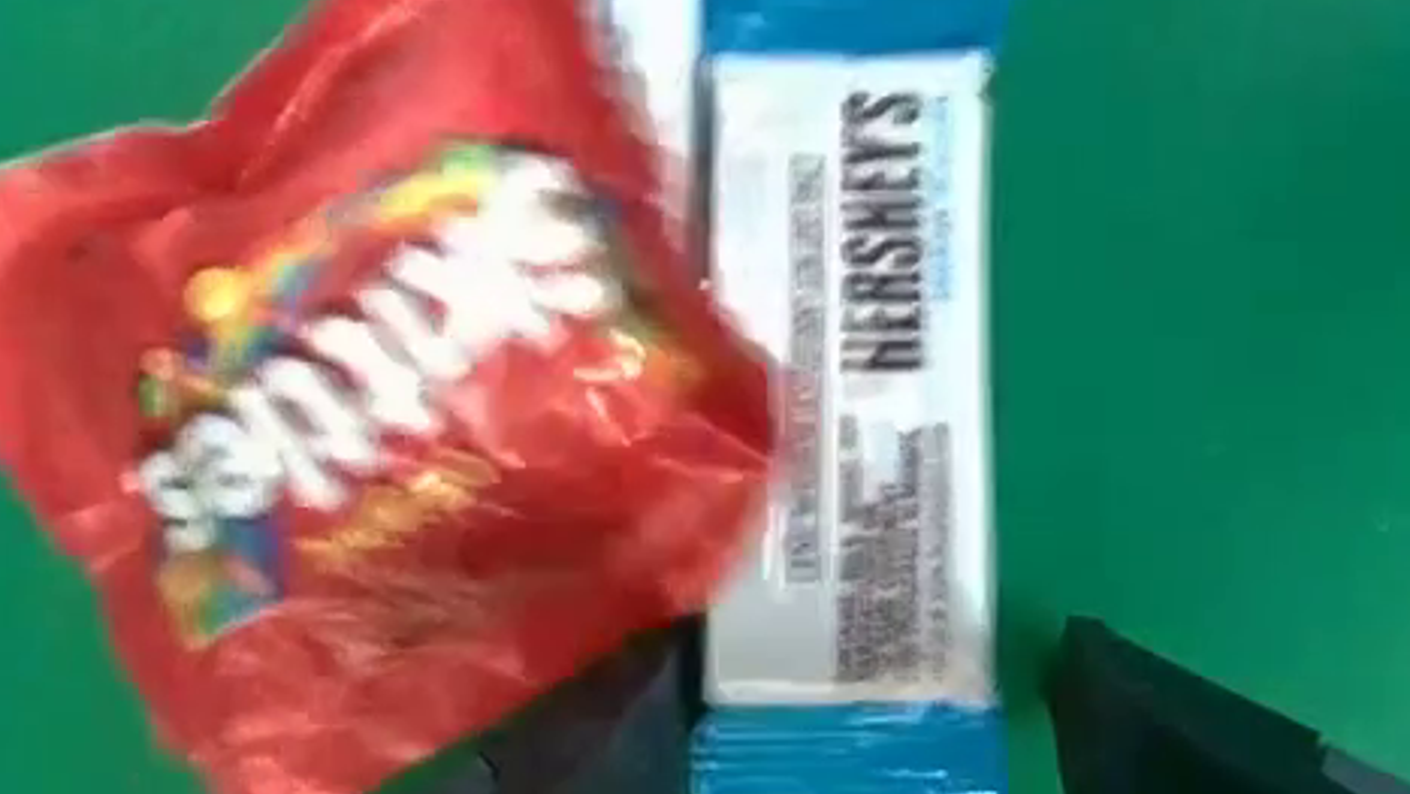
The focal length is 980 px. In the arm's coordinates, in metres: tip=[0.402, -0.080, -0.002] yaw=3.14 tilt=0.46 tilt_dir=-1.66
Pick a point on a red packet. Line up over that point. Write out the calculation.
Red packet: at (315, 330)
Going straight down, the gripper lands at: (877, 662)
Offset right in the picture ≈ -0.053 m
Offset up in the picture ≈ 0.031 m
Picture right, in the arm's axes = (cos(yaw), sin(yaw)) = (cos(3.14), sin(3.14)) = (-1.000, 0.002)
Picture up, in the arm's axes = (-sin(yaw), cos(yaw)) = (-0.002, -1.000)
Move = offset right · picture right + offset up · picture up = -0.053 · (-1.000, 0.002) + 0.031 · (-0.002, -1.000) = (0.053, -0.031) m
Target = tip + move = (0.402, -0.080) + (0.053, -0.031) = (0.455, -0.111) m
Length of the move = √(0.053² + (-0.031)²) = 0.061 m
Lined up before the move (within 0.02 m)? 0.061 ≥ 0.02, so no
